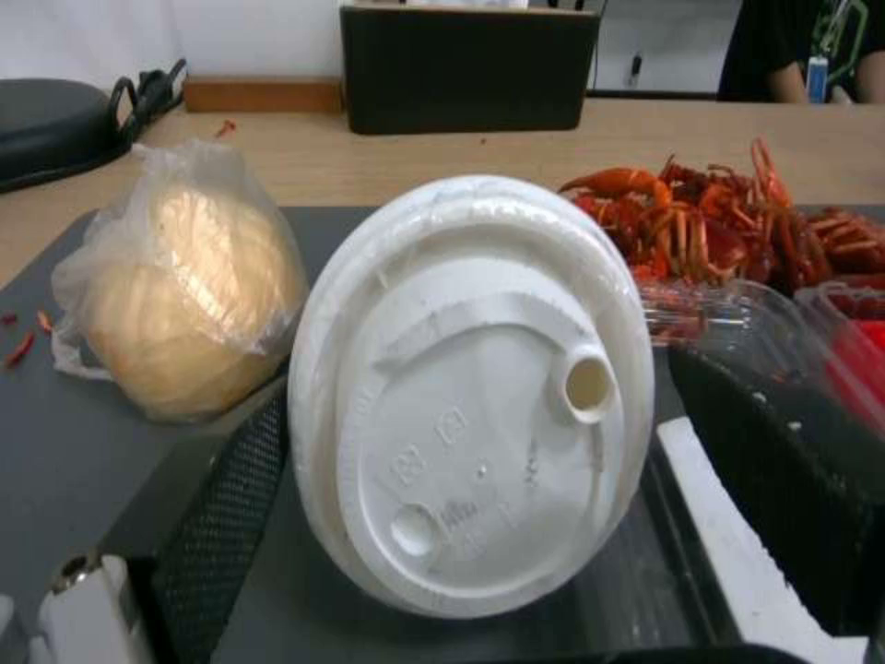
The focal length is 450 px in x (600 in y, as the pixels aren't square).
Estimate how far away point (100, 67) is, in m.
0.45
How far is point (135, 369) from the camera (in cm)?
15.4
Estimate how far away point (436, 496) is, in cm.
9.6
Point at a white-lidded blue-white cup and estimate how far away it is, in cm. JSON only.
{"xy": [471, 397], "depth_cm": 9.1}
